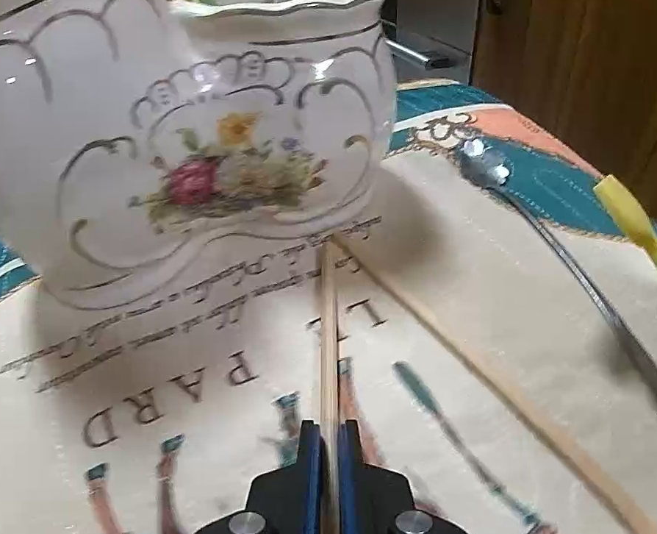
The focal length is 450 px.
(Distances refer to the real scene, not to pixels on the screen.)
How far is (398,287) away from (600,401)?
8.6 cm

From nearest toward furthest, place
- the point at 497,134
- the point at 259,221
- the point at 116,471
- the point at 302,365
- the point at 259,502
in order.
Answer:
the point at 259,502
the point at 116,471
the point at 302,365
the point at 259,221
the point at 497,134

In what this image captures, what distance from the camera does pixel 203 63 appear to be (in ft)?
0.430

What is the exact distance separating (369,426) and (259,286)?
0.069m

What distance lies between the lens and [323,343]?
15.1 cm

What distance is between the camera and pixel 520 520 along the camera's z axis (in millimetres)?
104

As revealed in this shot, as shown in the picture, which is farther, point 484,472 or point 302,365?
point 302,365

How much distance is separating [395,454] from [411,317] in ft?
0.173

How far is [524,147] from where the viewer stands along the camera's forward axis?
245 millimetres

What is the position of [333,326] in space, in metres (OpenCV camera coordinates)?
(0.002, 0.020, 0.156)

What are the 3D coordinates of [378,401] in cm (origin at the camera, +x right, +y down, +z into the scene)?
(1.5, 4.1, 13.4)

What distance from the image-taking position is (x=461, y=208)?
204mm

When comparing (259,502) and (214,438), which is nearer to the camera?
(259,502)

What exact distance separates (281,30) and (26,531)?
17.3 centimetres

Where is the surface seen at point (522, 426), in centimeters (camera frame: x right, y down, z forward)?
(6.1, 4.8, 12.6)

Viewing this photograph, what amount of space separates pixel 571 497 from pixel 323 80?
0.150m

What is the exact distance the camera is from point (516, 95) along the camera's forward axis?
1.854 feet

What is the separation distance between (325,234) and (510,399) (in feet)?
0.329

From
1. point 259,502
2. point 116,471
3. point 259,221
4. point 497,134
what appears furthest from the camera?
point 497,134

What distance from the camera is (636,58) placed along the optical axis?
372mm

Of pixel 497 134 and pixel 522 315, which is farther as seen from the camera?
pixel 497 134

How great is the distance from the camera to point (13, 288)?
0.171 metres

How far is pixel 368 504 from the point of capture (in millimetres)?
81
